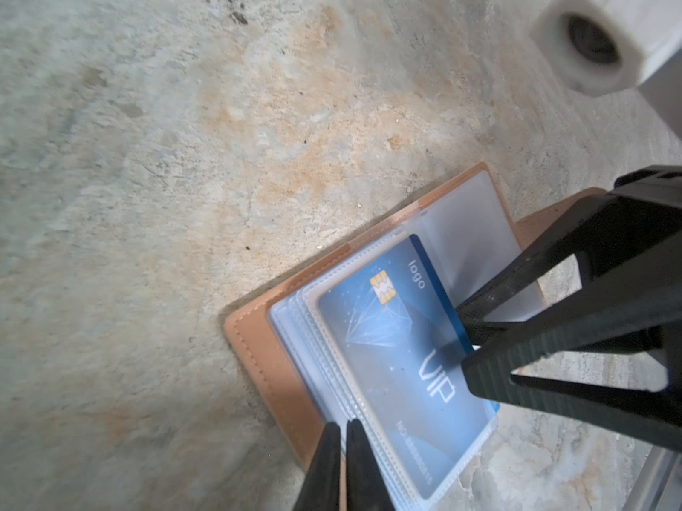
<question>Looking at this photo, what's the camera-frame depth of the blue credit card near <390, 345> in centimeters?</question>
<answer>10.5</answer>
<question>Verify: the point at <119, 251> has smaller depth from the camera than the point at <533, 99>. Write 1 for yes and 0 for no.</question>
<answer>1</answer>
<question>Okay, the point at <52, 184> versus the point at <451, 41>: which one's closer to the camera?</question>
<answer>point at <52, 184></answer>
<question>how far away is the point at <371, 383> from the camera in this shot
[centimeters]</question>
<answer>9.9</answer>
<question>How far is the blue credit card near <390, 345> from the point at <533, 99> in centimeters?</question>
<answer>21.8</answer>
